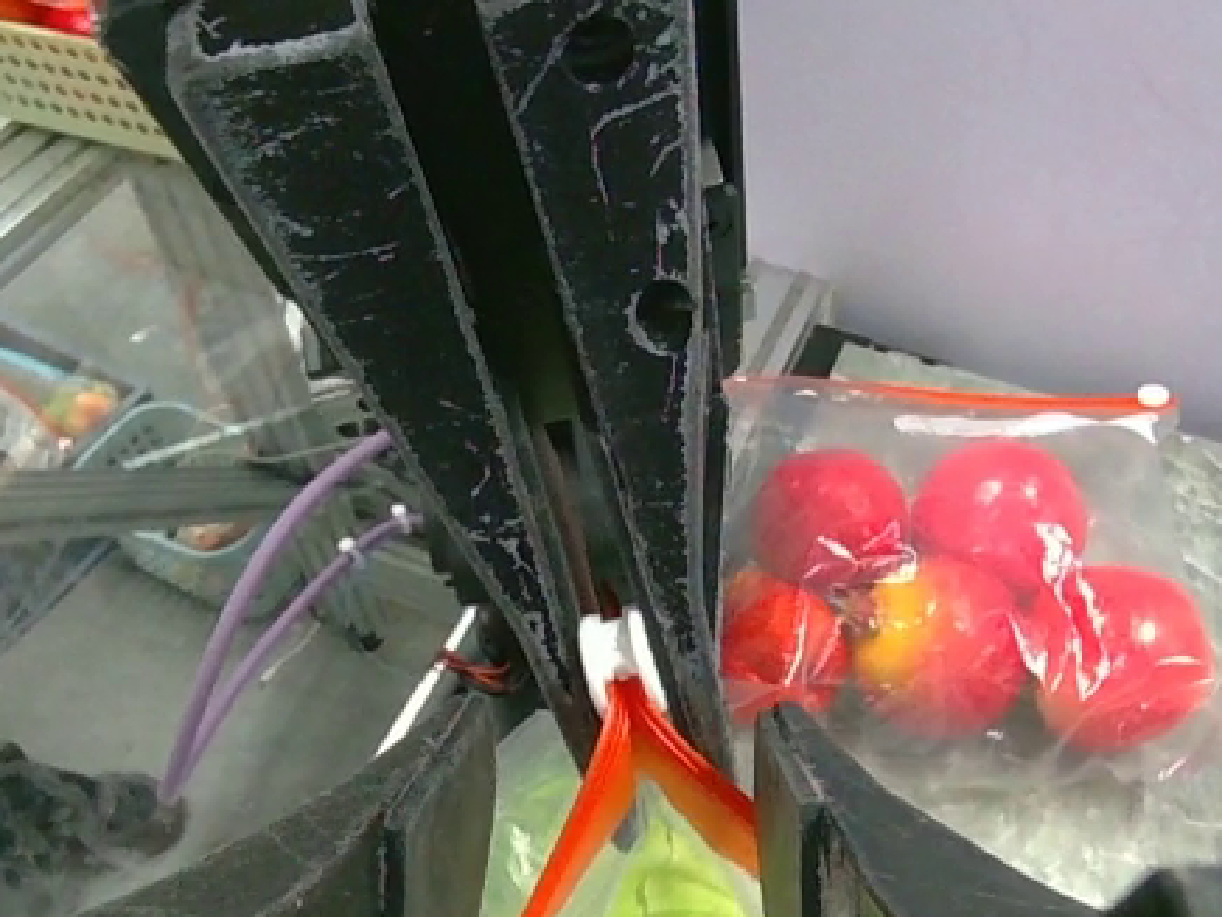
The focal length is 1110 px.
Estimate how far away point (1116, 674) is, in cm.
44.3
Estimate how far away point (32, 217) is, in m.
0.72
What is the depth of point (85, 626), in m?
1.35
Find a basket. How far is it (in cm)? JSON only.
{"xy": [43, 77], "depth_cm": 71.7}
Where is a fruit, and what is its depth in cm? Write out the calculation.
Pixel: (1001, 508)
Edges: (926, 476), (1087, 543)
Size in the image = √((1087 - 926)² + (543 - 476)²) = 174 px
Actual size ≈ 7.7 cm
Distance from the camera = focal length × actual size / size in the image = 1110 × 7.7 / 174 = 49.1 cm
